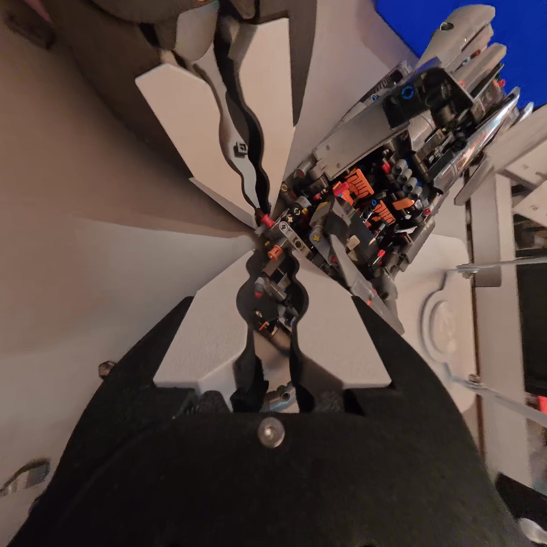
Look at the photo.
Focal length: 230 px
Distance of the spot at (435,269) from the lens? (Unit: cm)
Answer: 28.4
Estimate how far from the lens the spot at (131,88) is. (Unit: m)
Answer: 0.082
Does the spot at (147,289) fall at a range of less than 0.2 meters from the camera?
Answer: Yes.
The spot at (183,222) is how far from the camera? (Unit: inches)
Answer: 5.9
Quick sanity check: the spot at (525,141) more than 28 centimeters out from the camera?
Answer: No.
